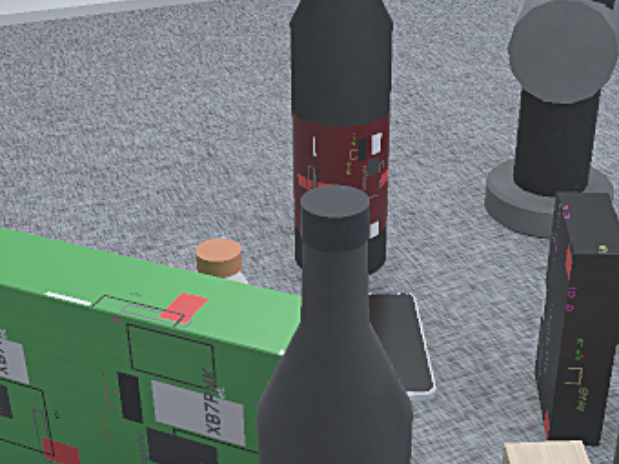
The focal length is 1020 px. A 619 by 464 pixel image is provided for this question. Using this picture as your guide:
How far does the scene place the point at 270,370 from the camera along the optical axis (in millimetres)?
540

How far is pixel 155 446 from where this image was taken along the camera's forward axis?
60.6 cm

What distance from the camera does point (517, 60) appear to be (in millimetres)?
942

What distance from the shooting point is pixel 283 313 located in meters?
0.565

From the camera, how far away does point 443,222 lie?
1.043 metres

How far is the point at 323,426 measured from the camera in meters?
0.462

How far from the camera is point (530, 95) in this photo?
0.982 meters

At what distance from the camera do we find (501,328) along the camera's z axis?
2.880 ft

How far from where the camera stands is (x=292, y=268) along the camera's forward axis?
96.9 centimetres

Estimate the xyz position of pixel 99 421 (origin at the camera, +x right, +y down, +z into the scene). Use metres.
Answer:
(-0.126, 0.114, 0.617)
